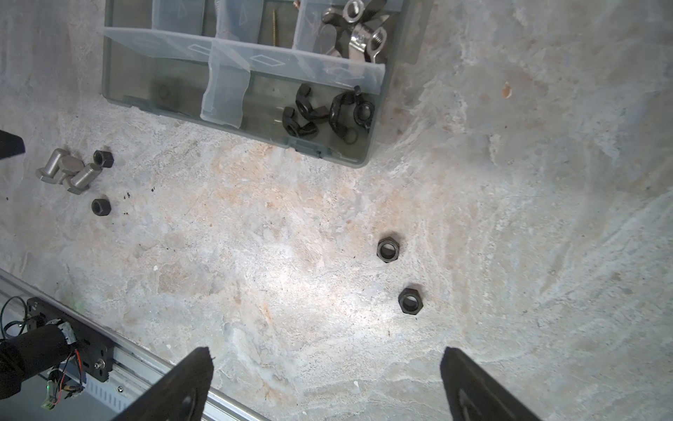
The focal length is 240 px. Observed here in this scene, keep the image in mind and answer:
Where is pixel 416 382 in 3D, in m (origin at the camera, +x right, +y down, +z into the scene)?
(0.097, 0.153, 0.249)

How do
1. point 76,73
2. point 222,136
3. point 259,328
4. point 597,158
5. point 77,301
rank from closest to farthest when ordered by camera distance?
point 597,158 → point 222,136 → point 259,328 → point 76,73 → point 77,301

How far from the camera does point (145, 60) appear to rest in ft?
0.931

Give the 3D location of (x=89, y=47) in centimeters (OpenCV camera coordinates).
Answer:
(-31.4, -22.6, 31.7)

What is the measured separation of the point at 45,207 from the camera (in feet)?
1.275

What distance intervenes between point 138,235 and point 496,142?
44.1 cm

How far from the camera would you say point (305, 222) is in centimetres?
26.2

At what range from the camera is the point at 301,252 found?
268 millimetres

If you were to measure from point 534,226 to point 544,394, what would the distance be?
0.146 metres

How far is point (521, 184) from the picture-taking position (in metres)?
0.201

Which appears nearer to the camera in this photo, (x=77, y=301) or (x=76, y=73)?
(x=76, y=73)

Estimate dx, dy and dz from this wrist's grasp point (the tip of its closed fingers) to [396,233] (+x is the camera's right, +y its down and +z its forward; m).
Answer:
(0.072, -0.044, 0.141)

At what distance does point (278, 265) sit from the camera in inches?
10.97

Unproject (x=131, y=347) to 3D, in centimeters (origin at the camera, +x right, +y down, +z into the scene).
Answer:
(-30.2, 17.6, 36.9)

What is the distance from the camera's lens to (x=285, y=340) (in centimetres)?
28.9

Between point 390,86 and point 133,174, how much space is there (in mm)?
345

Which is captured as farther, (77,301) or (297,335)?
(77,301)

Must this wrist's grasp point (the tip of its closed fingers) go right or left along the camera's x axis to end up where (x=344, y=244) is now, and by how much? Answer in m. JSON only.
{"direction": "right", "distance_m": 0.022}

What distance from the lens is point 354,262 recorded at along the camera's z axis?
9.91 inches

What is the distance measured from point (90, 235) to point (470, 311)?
20.71 inches

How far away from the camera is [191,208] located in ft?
0.999

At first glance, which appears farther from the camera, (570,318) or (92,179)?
(92,179)

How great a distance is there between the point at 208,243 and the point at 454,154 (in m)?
0.294

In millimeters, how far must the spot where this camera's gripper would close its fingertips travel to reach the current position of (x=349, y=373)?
207

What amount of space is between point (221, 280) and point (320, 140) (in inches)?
8.04

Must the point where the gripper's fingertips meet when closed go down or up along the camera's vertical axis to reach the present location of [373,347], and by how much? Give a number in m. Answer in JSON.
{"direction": "down", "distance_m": 0.073}

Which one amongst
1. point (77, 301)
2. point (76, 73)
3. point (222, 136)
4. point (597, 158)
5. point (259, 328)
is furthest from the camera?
point (77, 301)
